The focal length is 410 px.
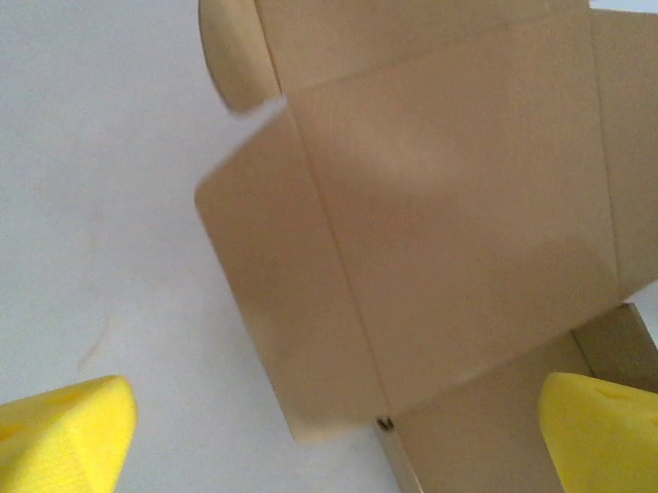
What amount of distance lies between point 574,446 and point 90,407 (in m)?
0.097

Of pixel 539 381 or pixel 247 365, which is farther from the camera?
pixel 539 381

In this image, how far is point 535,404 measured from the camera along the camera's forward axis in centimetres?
25.5

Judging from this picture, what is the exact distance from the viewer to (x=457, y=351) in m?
0.189

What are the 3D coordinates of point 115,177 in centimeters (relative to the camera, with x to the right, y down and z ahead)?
(-12.6, -4.1, 23.7)

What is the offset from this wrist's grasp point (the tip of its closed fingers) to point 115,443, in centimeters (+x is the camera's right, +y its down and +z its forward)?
(-4.8, 0.8, -0.6)

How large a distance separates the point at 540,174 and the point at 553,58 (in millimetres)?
49

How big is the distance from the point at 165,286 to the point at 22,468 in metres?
0.178

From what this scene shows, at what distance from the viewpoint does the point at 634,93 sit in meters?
0.187

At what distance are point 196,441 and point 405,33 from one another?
0.752 feet

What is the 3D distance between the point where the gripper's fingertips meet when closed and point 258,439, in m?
0.162

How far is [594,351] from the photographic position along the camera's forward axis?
25.8cm

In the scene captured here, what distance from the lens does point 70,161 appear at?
9.24 inches

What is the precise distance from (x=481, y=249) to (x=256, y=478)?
177 millimetres

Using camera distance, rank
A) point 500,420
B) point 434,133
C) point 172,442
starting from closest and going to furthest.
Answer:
point 434,133 < point 172,442 < point 500,420

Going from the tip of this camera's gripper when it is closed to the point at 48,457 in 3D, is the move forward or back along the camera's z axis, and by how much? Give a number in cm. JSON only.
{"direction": "back", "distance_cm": 2.6}

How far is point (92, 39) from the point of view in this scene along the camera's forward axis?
0.245 meters

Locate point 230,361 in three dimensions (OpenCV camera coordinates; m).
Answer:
(-0.057, 0.067, 0.234)

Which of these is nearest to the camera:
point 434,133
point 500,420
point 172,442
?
point 434,133

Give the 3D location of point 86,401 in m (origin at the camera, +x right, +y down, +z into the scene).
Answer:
(-0.047, 0.030, 0.078)

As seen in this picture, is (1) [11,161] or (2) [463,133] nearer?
(2) [463,133]

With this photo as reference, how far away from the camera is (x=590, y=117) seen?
18.3cm

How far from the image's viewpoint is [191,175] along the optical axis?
0.801 feet

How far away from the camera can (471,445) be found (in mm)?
246

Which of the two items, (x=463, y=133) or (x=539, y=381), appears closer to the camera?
(x=463, y=133)

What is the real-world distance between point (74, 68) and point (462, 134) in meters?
0.230

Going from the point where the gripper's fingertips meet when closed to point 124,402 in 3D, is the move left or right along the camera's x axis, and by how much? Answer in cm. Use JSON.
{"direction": "left", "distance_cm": 4.8}
